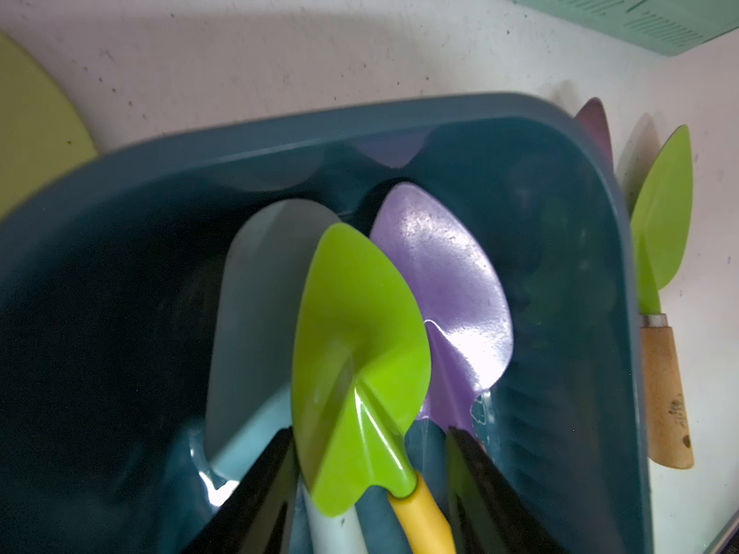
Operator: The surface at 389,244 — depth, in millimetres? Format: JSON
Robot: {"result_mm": 127}
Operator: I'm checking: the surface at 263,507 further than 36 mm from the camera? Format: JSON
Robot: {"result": true}
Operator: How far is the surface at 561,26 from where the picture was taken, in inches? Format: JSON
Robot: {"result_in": 6.5}
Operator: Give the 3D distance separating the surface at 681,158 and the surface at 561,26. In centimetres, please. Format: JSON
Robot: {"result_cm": 11.9}
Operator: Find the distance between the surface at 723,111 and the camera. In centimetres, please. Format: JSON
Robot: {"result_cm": 24.0}
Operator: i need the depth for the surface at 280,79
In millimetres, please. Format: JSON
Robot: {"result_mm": 114}
